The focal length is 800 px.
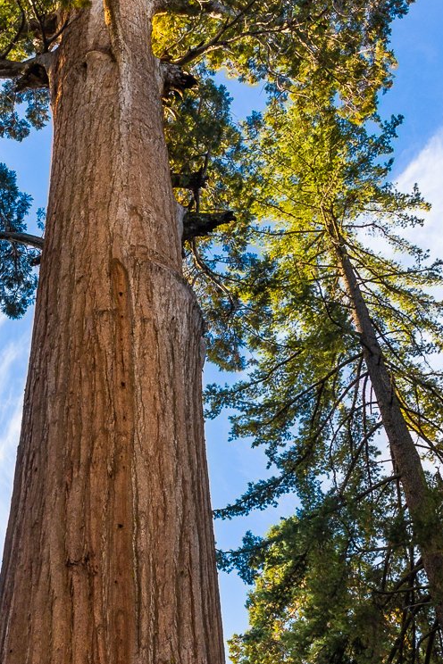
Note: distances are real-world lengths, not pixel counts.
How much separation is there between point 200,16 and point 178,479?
725 centimetres

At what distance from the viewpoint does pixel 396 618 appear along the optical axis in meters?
10.8

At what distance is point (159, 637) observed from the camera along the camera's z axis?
186 cm

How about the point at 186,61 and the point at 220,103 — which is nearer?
the point at 186,61

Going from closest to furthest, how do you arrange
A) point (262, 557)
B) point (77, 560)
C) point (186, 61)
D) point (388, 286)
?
point (77, 560), point (186, 61), point (262, 557), point (388, 286)

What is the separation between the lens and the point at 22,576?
2.05m

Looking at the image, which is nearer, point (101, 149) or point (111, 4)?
point (101, 149)

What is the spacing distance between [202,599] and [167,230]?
1.71 m

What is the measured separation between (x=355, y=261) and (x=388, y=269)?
44 cm

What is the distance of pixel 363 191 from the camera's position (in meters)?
11.3

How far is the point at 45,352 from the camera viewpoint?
9.08 ft

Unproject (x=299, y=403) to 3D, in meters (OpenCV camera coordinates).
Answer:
(0.92, 0.90, 9.86)

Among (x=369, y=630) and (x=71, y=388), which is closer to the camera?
(x=71, y=388)

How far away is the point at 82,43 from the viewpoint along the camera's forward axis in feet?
16.8

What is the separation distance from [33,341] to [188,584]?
1209mm

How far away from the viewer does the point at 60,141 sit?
13.7 feet

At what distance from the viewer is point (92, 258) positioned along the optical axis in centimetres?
301

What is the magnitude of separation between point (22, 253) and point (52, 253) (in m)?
5.36

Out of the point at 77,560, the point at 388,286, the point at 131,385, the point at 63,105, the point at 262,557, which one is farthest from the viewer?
the point at 388,286

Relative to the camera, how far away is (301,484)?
9489 mm

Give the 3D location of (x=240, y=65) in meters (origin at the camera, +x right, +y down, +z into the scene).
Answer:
(0.17, -3.06, 9.97)

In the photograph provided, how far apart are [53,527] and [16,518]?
23 cm

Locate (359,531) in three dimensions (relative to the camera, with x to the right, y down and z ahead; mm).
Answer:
(1443, 2138, 8542)
